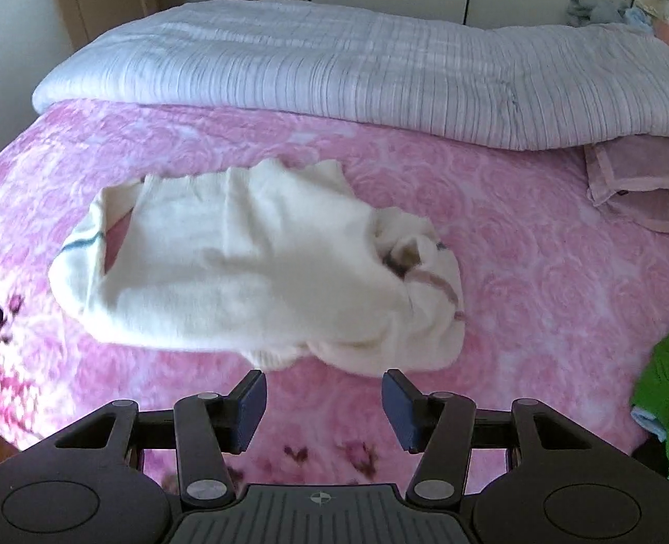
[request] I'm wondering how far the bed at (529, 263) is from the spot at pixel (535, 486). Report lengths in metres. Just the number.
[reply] 0.612
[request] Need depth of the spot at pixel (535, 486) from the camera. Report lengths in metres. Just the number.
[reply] 0.053
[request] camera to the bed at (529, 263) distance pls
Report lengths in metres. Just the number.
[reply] 0.590
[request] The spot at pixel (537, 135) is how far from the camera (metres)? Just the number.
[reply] 0.685
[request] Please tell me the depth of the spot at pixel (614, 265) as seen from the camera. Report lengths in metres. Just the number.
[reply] 0.592
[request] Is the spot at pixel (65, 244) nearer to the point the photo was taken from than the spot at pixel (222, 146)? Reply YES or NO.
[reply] YES
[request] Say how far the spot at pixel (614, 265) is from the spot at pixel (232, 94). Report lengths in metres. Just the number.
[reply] 0.882
